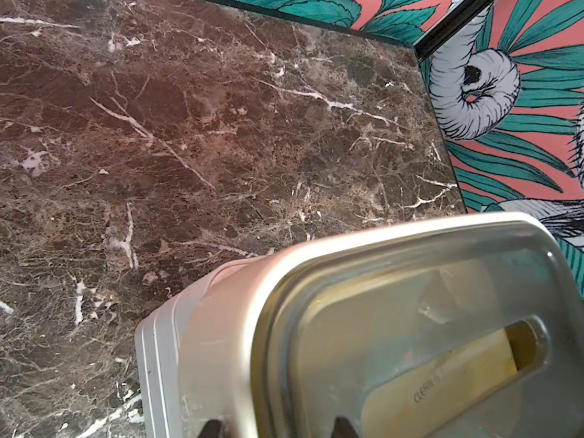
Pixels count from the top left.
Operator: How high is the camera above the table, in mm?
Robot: The camera is at 395 millimeters.
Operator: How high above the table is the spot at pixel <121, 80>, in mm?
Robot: It's 0 millimeters up.
